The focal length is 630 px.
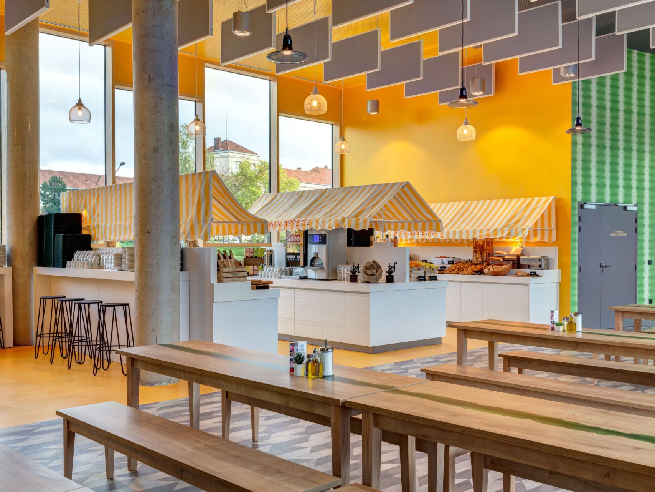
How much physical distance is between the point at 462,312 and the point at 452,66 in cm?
447

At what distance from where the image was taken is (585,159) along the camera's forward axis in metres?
11.6

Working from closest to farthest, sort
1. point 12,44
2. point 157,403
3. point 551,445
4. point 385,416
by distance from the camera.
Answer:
point 551,445
point 385,416
point 157,403
point 12,44

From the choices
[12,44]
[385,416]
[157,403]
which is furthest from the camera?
[12,44]

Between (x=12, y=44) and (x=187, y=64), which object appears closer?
(x=12, y=44)

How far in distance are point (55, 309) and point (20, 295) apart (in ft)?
3.16

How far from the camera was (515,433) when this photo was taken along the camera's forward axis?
246 cm

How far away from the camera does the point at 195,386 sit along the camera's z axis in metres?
4.81

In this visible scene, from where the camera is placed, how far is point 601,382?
7.19m

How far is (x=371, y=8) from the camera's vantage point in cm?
765

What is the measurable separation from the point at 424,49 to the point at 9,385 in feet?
32.4

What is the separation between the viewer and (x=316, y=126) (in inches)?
622

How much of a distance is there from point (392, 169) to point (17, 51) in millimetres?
8171

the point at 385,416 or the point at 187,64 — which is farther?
the point at 187,64

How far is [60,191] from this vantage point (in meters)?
11.8

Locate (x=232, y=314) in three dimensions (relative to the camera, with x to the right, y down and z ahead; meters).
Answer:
(-1.13, 0.81, 7.50)

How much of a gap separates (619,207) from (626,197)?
0.33 metres

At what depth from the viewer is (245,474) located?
274 cm

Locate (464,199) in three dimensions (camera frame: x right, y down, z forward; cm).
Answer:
(287, -97, 1322)

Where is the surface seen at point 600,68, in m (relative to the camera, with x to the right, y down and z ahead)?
(4.35, -2.81, 9.99)

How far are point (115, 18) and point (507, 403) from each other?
7368 mm

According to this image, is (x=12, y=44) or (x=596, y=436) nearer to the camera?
(x=596, y=436)

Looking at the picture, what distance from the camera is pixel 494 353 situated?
6.19 metres
